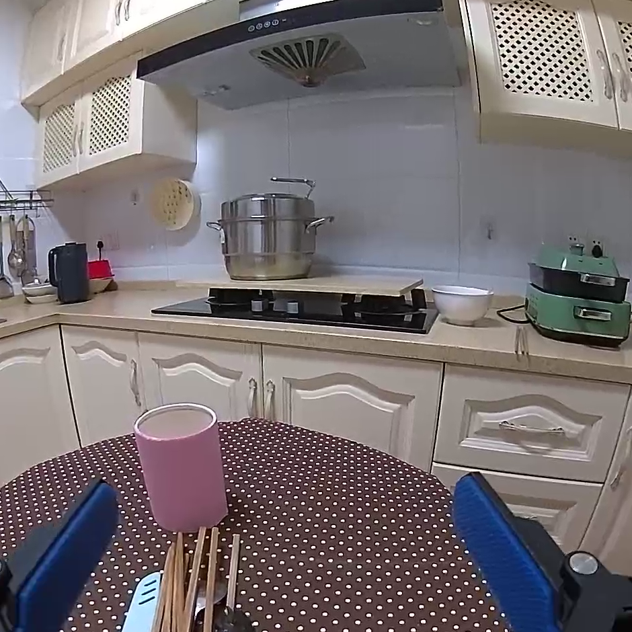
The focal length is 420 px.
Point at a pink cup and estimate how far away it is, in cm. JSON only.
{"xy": [181, 468], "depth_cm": 36.4}
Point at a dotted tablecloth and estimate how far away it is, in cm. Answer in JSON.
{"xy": [351, 518], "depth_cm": 40.1}
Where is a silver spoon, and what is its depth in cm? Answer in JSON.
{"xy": [201, 610], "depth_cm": 27.7}
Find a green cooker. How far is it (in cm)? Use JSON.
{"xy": [580, 303], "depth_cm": 70.8}
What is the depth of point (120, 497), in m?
0.434
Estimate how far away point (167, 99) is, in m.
1.316
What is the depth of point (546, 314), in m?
0.786
